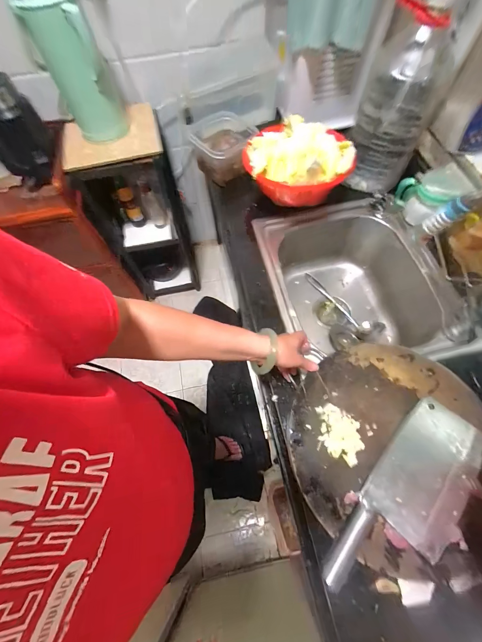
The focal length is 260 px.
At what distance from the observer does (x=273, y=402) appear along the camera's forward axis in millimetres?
490

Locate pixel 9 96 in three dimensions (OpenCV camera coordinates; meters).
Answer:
(-0.656, -0.637, 0.742)

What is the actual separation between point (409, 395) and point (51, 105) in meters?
1.262

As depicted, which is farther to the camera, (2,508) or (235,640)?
(235,640)

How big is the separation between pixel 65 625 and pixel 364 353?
480 millimetres

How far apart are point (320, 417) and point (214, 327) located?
0.764 ft

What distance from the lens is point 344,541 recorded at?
0.354 meters

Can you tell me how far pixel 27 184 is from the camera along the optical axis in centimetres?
87.7

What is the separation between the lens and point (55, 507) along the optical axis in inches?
6.41

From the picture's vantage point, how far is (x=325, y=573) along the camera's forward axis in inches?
13.22

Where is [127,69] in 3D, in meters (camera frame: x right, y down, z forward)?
(-0.461, -1.022, 1.064)

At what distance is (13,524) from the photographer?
14.9 cm

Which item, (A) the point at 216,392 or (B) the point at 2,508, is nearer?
(B) the point at 2,508

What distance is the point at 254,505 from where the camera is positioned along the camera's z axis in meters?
1.093

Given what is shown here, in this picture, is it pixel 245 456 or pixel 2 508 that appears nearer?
pixel 2 508

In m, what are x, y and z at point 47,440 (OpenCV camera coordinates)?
(-0.121, 0.075, 0.164)

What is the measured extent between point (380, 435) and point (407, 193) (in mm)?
557

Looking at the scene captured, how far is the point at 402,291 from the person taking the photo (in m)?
0.759

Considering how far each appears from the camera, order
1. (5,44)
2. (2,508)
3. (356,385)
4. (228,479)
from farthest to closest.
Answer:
(228,479), (5,44), (356,385), (2,508)

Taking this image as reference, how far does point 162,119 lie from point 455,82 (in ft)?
3.018

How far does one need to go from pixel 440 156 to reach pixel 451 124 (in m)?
0.063

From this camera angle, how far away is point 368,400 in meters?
0.449

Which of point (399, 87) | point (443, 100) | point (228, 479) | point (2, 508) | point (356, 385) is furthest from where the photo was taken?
point (228, 479)
